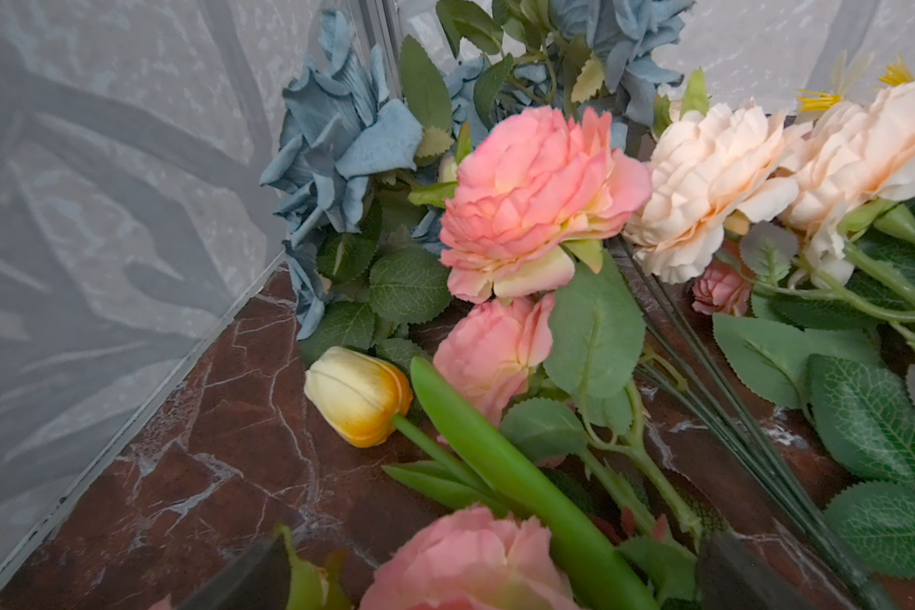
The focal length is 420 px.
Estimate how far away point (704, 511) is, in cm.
15.4
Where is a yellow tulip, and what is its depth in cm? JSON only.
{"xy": [356, 388], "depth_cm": 16.1}
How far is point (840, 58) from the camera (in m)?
0.330
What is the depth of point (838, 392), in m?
0.166
